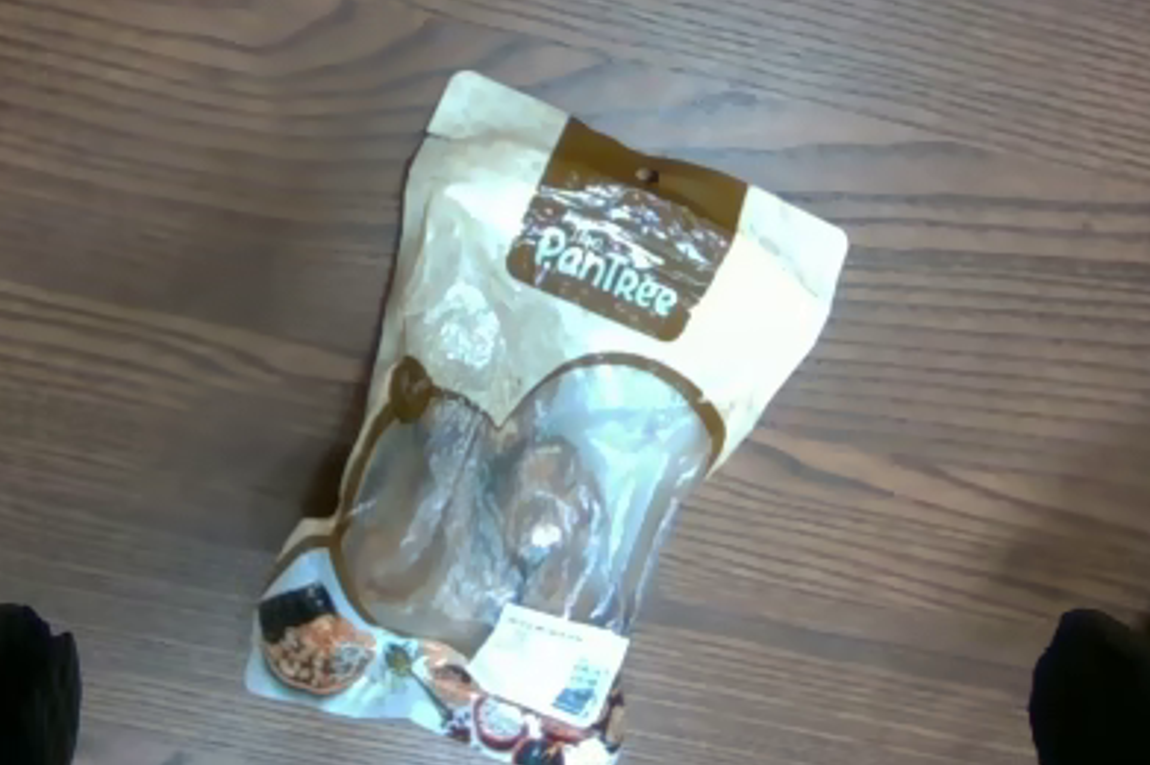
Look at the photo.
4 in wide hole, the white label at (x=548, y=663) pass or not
Yes.
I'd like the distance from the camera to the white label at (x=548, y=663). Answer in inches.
12.9
